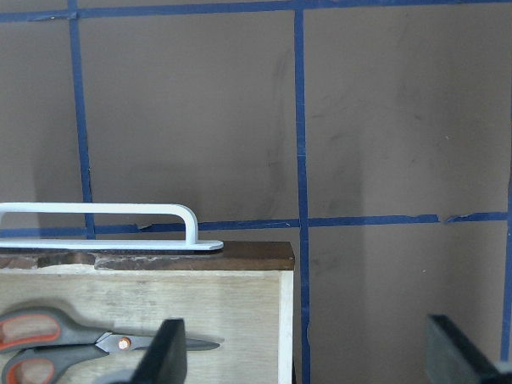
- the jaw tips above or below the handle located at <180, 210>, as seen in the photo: below
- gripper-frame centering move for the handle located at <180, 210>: 8.4 centimetres to the left, 2.2 centimetres up
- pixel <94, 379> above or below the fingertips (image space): below
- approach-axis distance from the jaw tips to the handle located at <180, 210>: 14.6 centimetres
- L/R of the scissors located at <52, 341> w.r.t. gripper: left
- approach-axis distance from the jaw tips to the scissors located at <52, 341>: 16.8 centimetres
